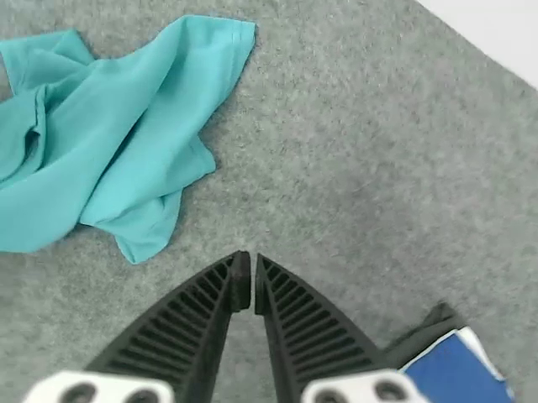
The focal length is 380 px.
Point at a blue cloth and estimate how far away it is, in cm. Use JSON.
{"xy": [457, 369], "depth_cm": 32.0}
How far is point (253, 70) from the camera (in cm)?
32.9
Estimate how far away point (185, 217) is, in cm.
30.5
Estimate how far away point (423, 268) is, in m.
0.370
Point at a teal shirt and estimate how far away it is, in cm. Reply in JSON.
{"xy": [109, 150], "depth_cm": 26.9}
